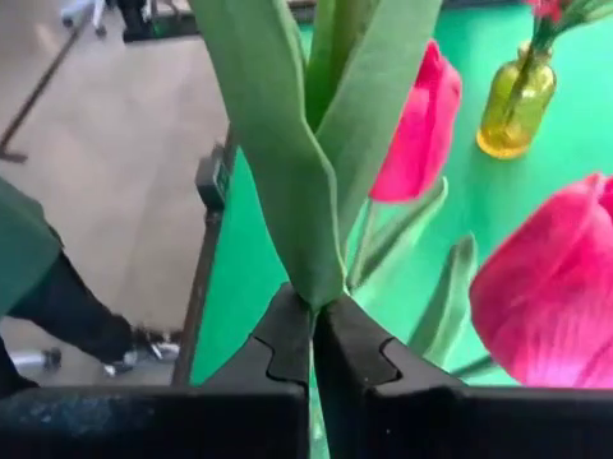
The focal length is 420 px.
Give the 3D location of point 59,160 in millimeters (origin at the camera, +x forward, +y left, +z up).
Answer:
(1963, 1236, 349)

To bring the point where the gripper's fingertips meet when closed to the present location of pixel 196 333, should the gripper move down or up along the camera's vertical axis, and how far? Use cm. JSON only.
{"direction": "down", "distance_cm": 9.0}

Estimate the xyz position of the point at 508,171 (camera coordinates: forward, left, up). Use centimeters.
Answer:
(52.8, -24.7, 7.1)

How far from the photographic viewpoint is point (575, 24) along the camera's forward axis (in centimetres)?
39.6

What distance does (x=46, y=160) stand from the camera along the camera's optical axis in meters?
1.970

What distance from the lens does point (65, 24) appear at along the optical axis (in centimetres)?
290.2

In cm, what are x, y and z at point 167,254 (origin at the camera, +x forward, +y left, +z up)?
(154.6, 53.2, -9.6)

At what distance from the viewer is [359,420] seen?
0.065 metres

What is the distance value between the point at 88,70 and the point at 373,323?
293.4 cm

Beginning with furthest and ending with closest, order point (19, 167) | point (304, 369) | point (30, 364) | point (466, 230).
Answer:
point (19, 167), point (30, 364), point (466, 230), point (304, 369)

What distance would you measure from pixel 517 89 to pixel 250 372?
50.8 cm

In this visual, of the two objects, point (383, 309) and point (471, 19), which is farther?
point (471, 19)

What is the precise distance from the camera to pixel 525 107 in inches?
18.86

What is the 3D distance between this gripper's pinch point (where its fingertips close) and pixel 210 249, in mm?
400

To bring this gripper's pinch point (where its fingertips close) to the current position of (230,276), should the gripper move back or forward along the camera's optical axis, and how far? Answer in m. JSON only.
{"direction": "forward", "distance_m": 0.357}

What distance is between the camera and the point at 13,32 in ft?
9.561

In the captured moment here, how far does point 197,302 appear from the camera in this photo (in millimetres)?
448

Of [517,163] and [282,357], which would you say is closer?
[282,357]

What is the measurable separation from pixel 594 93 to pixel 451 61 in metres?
0.199

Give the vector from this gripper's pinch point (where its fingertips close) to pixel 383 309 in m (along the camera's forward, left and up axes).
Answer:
(0.321, -0.077, -0.062)

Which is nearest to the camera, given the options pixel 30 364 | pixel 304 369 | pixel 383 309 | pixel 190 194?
pixel 304 369

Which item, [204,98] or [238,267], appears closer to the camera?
[238,267]

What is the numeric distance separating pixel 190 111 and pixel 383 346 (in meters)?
2.206

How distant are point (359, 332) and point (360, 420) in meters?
0.016

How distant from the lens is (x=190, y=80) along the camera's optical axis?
2.271m

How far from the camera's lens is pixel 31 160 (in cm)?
198.0

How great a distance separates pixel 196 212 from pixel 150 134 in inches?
24.88
